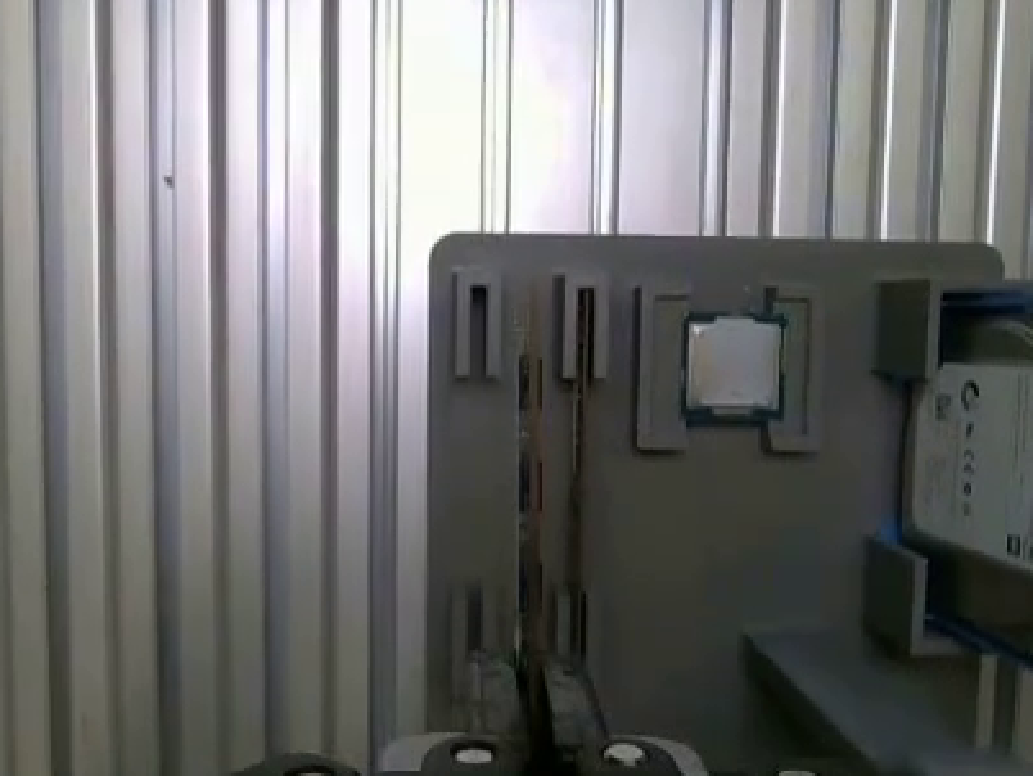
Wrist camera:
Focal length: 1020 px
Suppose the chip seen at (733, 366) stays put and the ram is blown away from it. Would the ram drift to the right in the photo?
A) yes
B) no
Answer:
B
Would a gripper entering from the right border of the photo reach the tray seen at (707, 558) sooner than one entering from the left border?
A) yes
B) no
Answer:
A
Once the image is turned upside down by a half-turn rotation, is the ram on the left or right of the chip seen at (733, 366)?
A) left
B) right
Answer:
B
